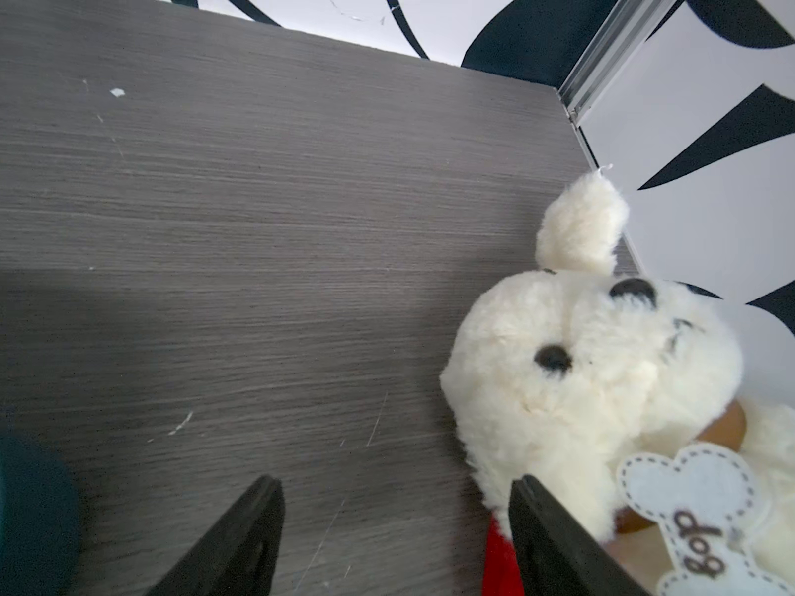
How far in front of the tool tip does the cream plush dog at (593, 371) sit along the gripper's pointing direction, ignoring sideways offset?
1.8 in.
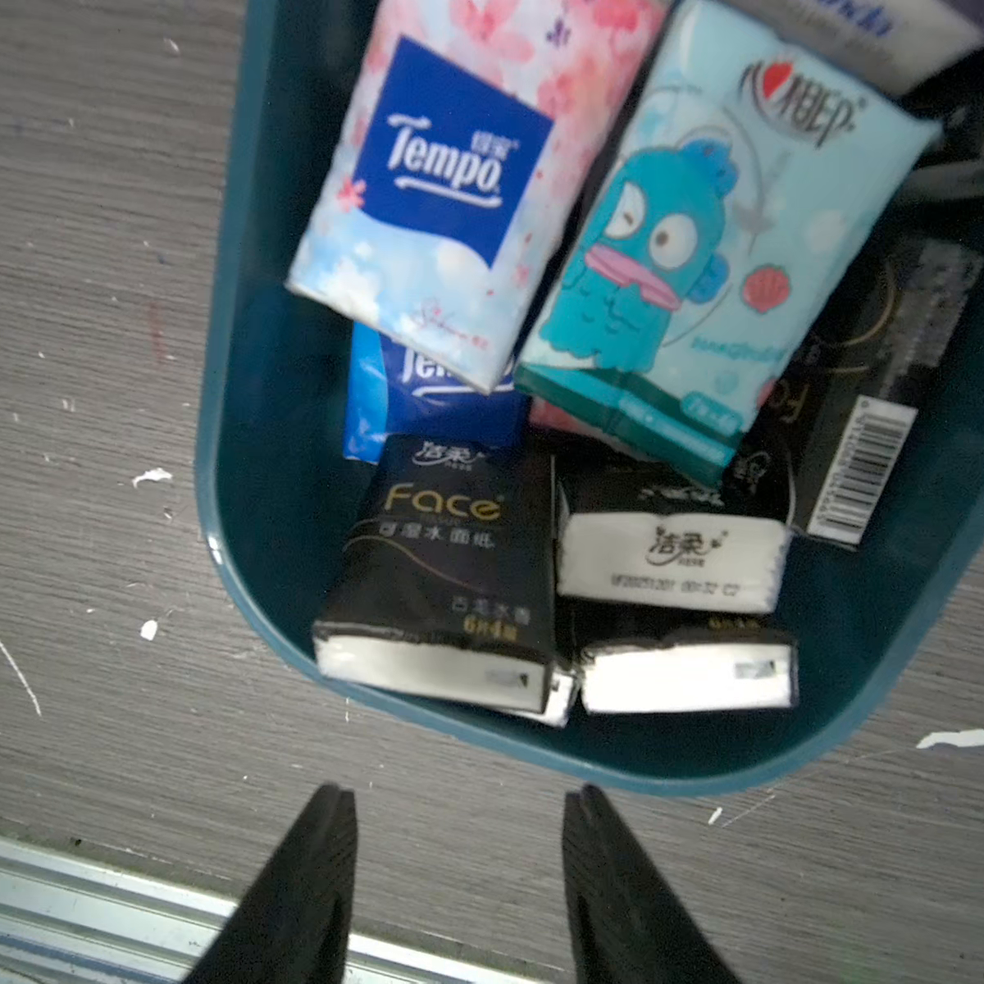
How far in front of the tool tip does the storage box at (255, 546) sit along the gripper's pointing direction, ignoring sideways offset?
2.2 in.
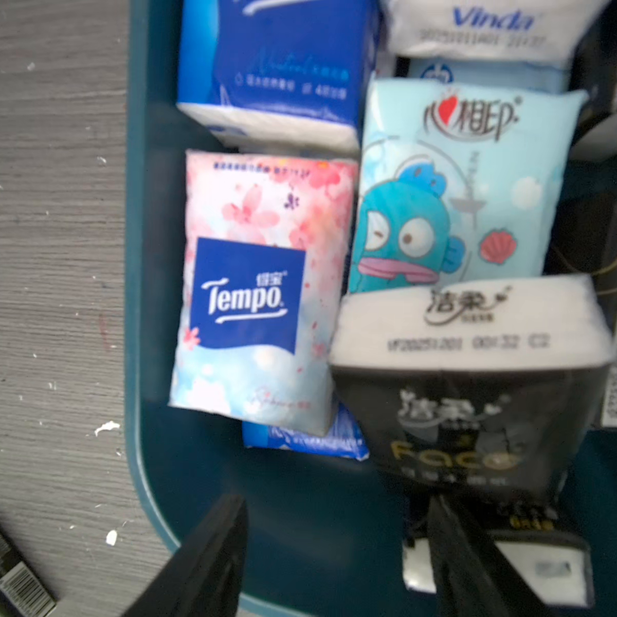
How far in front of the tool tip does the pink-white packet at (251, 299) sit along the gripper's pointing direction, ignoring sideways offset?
1.0 in.
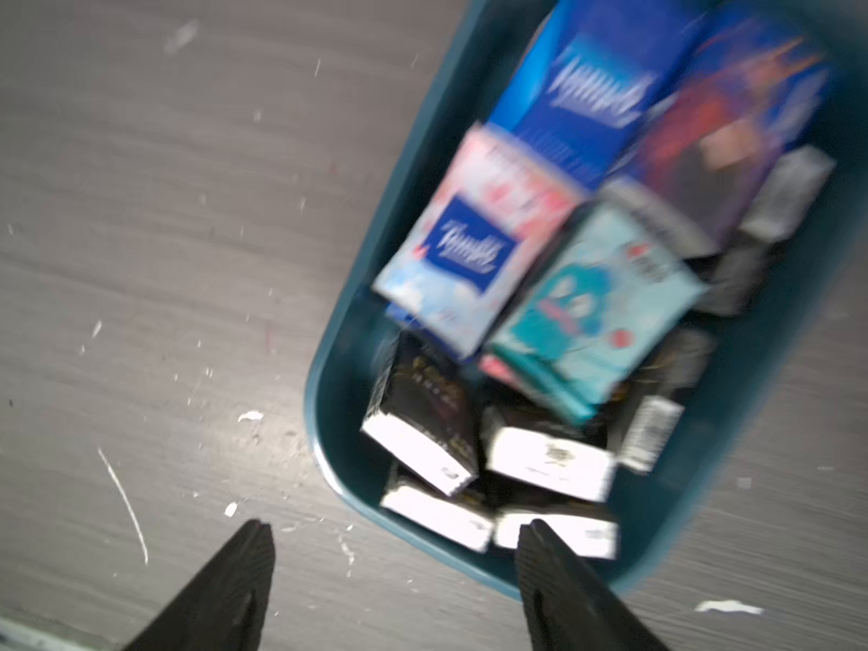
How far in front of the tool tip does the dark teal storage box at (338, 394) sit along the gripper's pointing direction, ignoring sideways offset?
3.0 in.
